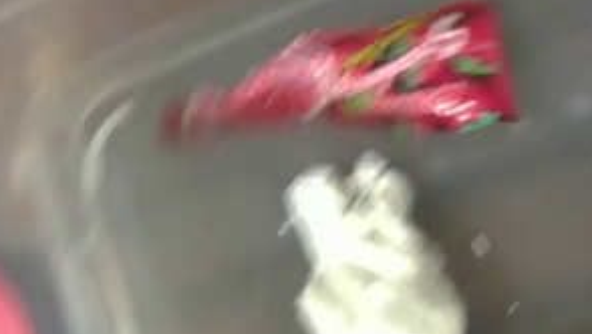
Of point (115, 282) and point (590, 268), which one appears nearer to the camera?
point (590, 268)

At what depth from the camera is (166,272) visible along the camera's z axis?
269 mm

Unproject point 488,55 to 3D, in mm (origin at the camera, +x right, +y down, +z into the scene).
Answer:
(72, -42, 251)

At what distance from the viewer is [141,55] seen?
0.278 m

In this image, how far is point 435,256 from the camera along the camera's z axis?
0.255 metres

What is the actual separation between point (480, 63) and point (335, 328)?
0.371ft

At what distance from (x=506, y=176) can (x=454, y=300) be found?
55mm

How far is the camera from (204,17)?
0.276m

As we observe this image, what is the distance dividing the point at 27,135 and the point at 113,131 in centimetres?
4.1

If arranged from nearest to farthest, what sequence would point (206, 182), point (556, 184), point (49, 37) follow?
point (49, 37) < point (556, 184) < point (206, 182)

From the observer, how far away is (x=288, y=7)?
0.276 meters

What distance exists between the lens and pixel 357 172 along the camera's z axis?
251 millimetres

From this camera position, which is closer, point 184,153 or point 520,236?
point 520,236

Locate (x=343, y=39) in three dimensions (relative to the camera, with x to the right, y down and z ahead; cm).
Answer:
(1.8, -5.0, 26.0)

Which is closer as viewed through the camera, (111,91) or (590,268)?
(590,268)

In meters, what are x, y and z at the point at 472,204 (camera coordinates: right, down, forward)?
(0.068, 0.015, 0.257)

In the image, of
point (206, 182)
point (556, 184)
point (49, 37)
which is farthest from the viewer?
point (206, 182)

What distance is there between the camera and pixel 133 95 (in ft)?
0.923

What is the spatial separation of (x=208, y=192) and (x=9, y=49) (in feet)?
0.314

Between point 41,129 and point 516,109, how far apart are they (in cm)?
20.0

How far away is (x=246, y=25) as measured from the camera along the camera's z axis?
27.8 centimetres

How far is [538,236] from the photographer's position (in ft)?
0.826

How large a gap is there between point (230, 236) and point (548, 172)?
0.417 feet
